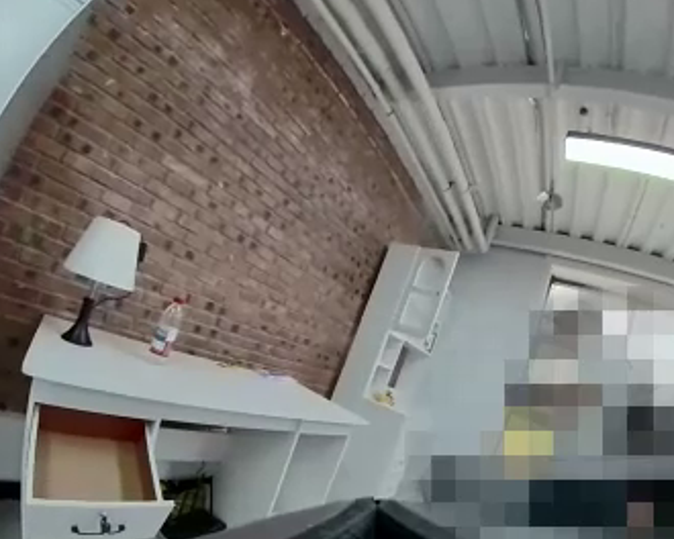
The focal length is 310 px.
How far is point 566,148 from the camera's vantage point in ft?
5.226

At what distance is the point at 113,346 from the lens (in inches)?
36.50

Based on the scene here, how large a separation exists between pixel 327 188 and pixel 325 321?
0.872 metres

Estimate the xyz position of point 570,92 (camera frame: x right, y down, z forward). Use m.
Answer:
(1.270, -1.092, 1.438)

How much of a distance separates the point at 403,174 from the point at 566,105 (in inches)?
52.18

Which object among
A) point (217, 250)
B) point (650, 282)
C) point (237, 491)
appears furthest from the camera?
point (650, 282)

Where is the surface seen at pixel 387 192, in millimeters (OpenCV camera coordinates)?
(382, -609, 2443)

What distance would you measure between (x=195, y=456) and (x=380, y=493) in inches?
49.50

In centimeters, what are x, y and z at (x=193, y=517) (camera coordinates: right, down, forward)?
(-69.7, 107.2, 105.2)

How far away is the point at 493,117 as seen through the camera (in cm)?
213.7

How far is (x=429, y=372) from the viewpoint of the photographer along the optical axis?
2992mm

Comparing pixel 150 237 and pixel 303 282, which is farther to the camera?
pixel 303 282

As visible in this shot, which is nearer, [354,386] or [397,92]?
[397,92]

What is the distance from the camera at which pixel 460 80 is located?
1.842 m

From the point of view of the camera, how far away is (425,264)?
7.401ft

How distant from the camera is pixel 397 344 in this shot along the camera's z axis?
7.468 feet

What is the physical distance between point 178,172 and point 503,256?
10.371 feet

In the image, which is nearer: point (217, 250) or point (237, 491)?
point (237, 491)

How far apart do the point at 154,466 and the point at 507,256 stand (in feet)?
11.609

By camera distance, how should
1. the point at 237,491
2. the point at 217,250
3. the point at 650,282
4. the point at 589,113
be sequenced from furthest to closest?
1. the point at 650,282
2. the point at 589,113
3. the point at 217,250
4. the point at 237,491

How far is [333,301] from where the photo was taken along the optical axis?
2155mm

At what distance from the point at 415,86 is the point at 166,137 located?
135.6cm

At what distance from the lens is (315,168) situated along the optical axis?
185.5 cm
